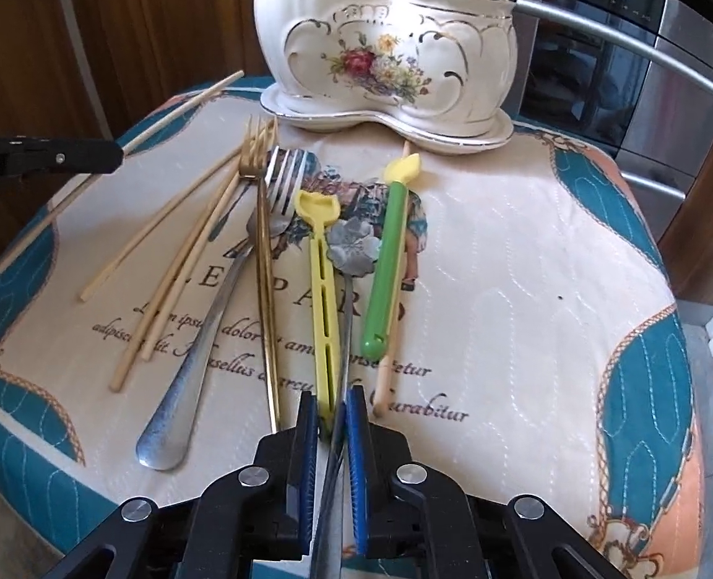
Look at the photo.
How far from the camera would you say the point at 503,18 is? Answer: 16.7 cm
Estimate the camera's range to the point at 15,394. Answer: 12.4 cm
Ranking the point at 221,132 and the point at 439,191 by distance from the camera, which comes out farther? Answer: the point at 221,132
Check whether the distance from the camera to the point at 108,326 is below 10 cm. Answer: no
